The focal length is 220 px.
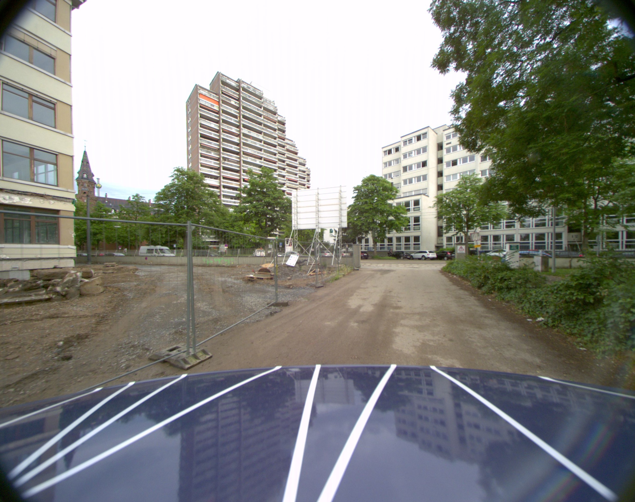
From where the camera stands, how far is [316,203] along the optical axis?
18.7 metres

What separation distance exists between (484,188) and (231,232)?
4499 cm

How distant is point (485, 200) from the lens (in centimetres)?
734

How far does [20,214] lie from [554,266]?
36.8 meters

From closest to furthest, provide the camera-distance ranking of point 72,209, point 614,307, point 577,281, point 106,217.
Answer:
point 614,307 < point 577,281 < point 72,209 < point 106,217

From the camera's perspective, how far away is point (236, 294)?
9168 mm

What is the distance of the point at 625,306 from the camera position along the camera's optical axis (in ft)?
9.73

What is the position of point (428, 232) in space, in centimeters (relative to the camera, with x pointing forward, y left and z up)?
(4322, -2120, 409)

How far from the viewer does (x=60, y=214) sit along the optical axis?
649 inches

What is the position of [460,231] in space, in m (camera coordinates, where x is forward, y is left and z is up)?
(35.14, -22.38, 3.41)

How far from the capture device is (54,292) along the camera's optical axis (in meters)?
7.03

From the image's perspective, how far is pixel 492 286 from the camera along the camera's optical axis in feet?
22.8

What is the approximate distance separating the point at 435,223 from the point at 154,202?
47.8 metres

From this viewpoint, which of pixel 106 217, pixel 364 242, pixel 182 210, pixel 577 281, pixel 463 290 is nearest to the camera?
pixel 577 281

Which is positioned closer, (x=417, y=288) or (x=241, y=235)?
(x=417, y=288)

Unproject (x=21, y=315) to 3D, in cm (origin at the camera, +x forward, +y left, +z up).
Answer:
(597, 795, -165)

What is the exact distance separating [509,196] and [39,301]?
14.8 m

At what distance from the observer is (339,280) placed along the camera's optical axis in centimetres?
1225

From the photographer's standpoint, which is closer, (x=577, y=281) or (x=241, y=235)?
(x=577, y=281)

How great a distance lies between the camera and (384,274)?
47.6 ft

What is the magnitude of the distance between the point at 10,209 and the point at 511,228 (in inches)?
2337

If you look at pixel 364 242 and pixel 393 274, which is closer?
pixel 393 274

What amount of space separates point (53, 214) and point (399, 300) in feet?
79.1
